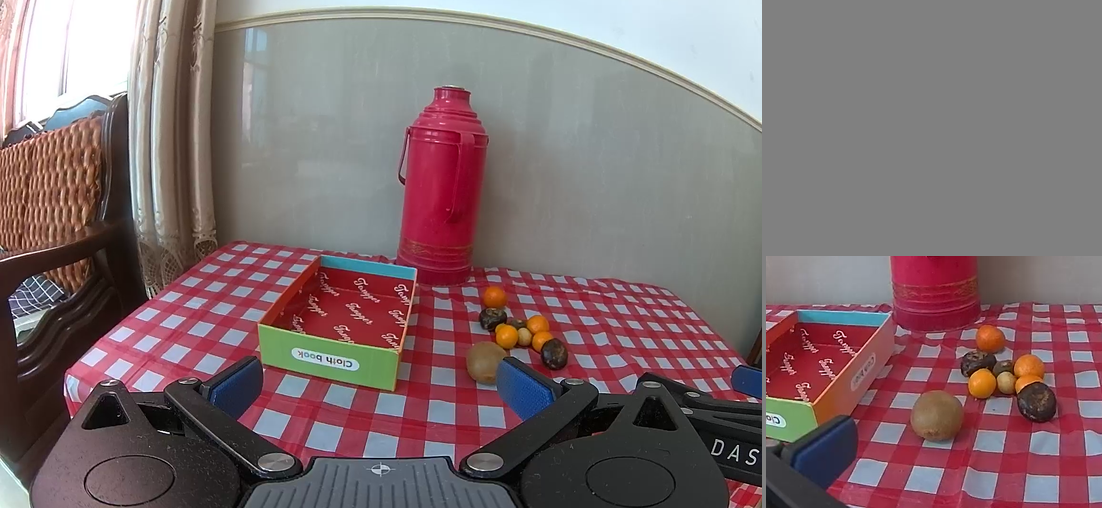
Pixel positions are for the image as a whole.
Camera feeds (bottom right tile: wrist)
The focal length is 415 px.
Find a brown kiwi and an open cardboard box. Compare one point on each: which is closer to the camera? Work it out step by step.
Brown kiwi: pixel (937, 415), depth ≈ 39.5 cm
Open cardboard box: pixel (809, 362), depth ≈ 55.6 cm
Comparison: 39.5 < 55.6
Answer: brown kiwi
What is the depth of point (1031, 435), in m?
0.411
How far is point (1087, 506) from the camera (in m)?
0.316
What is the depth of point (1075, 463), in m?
0.369
